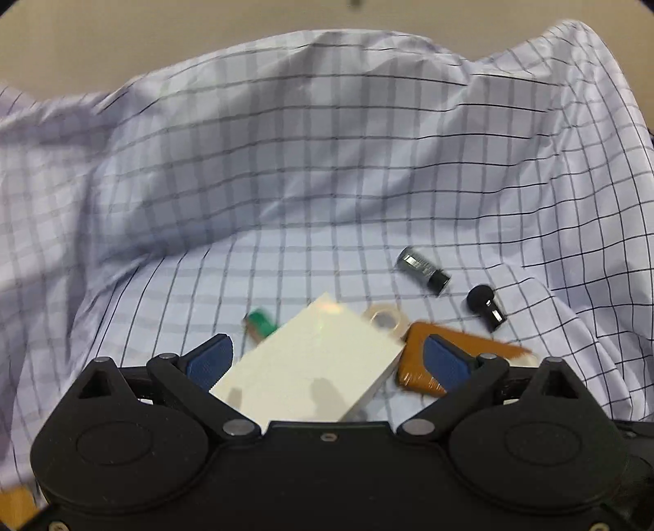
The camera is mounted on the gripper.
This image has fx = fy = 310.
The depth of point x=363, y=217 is 41.2 cm.
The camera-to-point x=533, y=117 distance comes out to 30.5 cm.
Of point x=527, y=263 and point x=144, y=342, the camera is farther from point x=527, y=263.
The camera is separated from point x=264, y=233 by 41.5 cm.
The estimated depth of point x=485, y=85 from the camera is 29.3 cm.
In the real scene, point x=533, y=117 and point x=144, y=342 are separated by 55.4 cm, point to point.
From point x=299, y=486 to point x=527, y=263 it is 45.0 cm.
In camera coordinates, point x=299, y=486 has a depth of 4.2 cm.
